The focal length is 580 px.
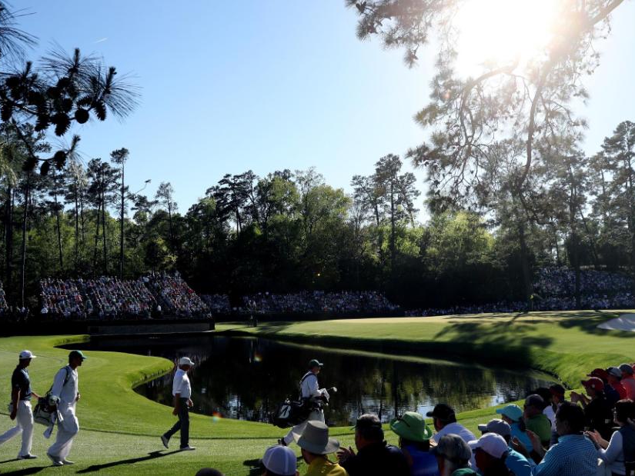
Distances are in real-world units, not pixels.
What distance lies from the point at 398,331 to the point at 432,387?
14800mm

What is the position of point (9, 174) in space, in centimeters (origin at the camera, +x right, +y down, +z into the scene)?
(-360, -74, 701)

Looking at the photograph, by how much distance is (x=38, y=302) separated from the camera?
46679mm

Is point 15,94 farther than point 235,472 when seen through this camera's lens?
No

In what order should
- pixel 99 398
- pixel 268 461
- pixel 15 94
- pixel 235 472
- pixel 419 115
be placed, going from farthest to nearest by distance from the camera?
pixel 99 398
pixel 235 472
pixel 419 115
pixel 15 94
pixel 268 461

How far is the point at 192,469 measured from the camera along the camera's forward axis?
30.5ft

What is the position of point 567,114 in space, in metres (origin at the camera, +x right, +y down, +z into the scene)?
(3.09, -1.53, 6.95)

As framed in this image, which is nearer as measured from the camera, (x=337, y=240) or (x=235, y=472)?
(x=235, y=472)

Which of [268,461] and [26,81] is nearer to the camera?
[268,461]

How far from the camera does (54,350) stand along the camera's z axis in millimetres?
30787

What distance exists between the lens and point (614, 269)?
6315 cm

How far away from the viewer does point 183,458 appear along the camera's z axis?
1028cm

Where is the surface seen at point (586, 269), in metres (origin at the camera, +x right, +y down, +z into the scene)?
(29.73, 3.49, 62.10)

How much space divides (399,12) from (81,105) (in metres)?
3.55

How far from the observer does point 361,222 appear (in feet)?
260

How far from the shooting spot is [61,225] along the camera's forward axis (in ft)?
260

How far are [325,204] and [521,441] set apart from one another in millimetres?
68642

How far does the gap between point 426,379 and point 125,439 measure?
1409 cm

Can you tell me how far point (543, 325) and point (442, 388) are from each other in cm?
1470

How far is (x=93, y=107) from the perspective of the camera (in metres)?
5.86

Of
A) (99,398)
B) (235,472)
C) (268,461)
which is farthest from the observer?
(99,398)

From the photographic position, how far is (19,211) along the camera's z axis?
66971 mm

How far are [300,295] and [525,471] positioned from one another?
2307 inches
